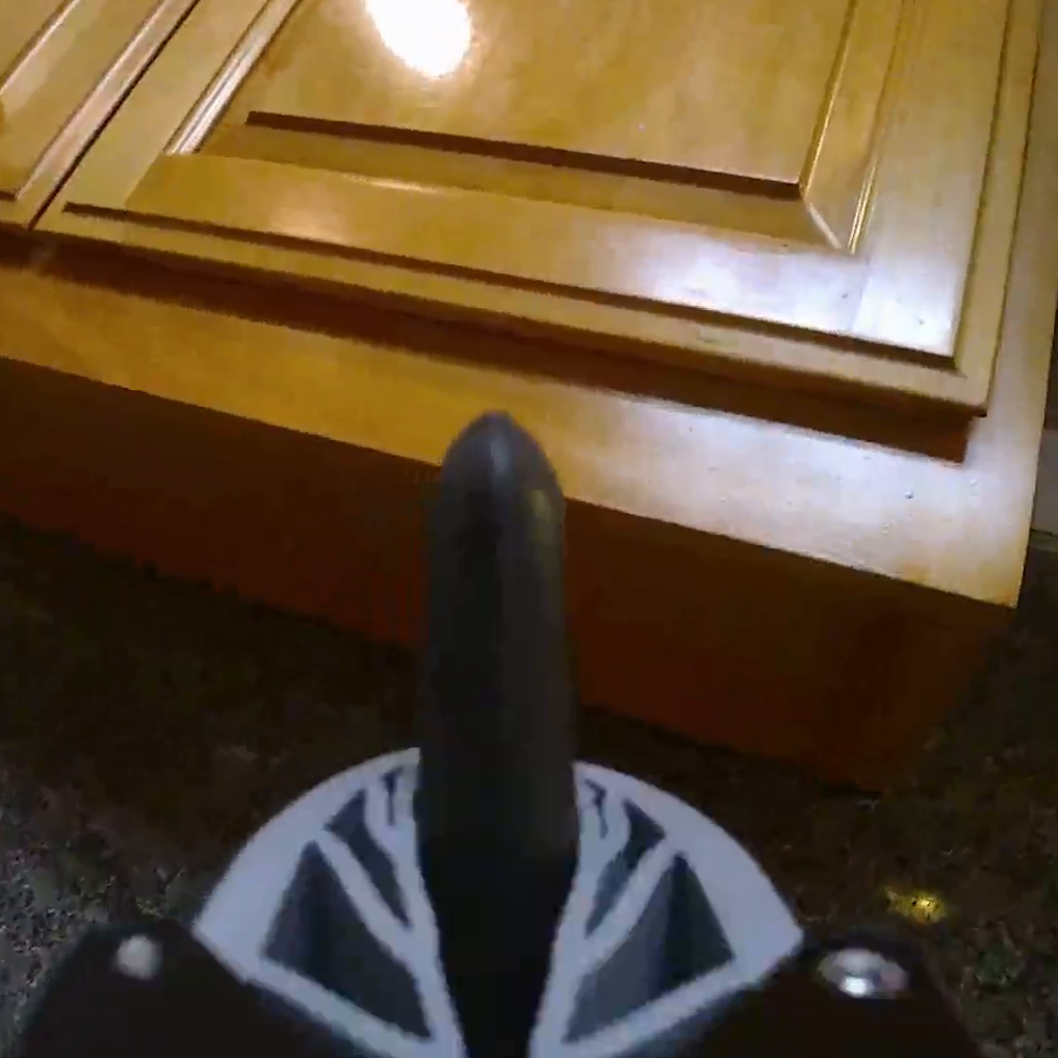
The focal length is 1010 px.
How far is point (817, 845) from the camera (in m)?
0.545
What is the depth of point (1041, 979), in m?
0.490
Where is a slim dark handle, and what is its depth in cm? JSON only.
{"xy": [498, 708], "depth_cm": 10.2}
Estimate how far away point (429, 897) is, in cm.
9.8
